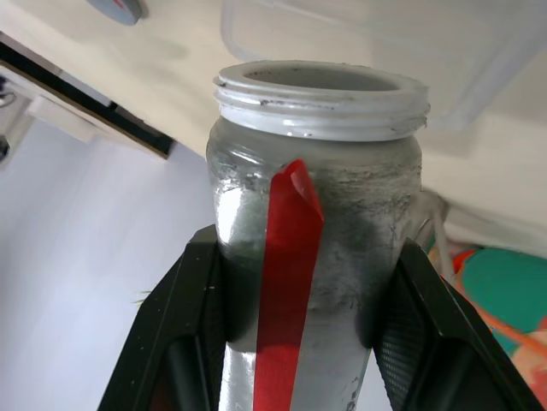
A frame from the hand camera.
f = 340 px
Operator: How far are the spot at x=261, y=175 and the spot at x=202, y=278 from each other (m)?
Robot: approx 0.024 metres
Operator: How far are the spot at x=366, y=261 and the spot at x=414, y=286 from each other (m)?
Robot: approx 0.012 metres
Operator: How far are the spot at x=229, y=388 and the spot at x=300, y=322 from each other (m)?
Robot: approx 0.034 metres
